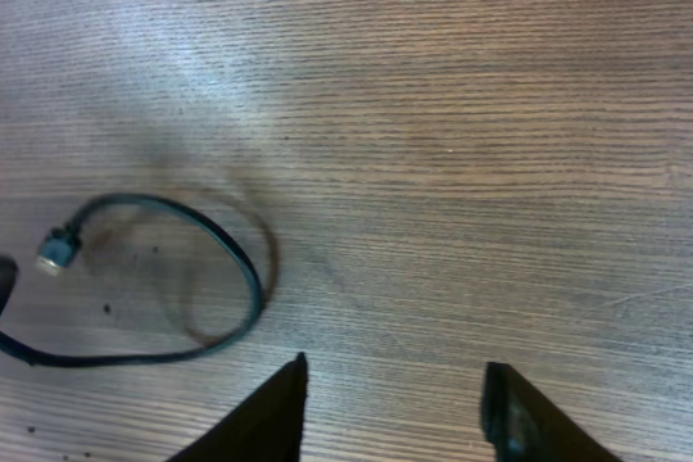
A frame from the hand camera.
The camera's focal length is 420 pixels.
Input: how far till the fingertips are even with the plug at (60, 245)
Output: About 135 mm.
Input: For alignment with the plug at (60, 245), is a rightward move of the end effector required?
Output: No.
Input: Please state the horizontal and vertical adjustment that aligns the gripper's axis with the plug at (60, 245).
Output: 192 mm to the left and 33 mm down.
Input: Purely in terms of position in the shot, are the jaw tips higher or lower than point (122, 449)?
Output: Higher.
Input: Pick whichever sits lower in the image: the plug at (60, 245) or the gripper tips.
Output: The gripper tips.
